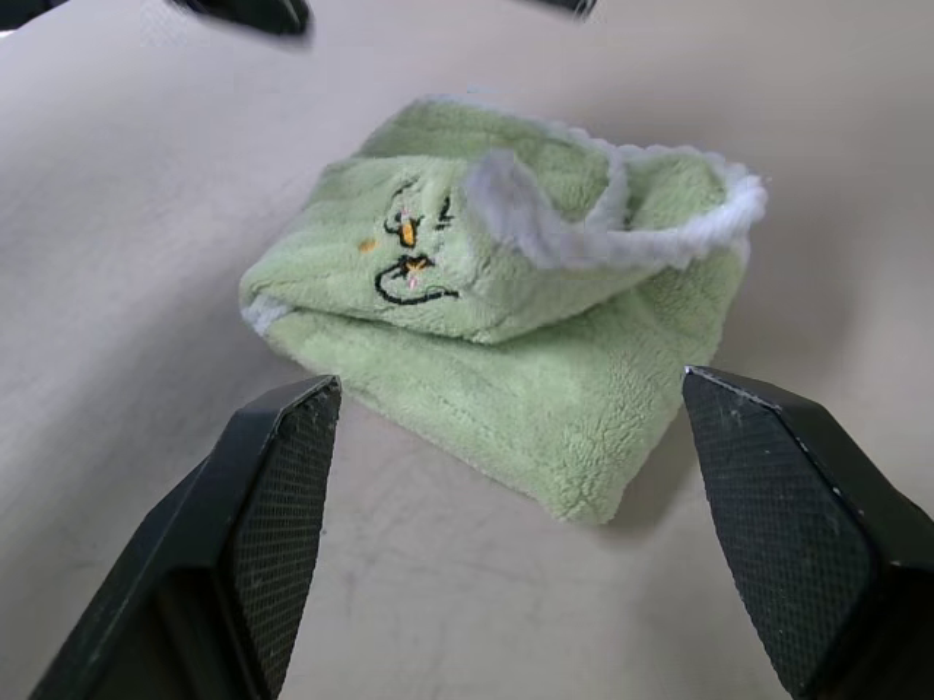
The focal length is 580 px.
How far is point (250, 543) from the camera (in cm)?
6.3
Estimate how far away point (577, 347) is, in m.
0.155
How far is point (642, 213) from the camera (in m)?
0.166
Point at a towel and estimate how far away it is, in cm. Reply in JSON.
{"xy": [511, 280], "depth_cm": 14.1}
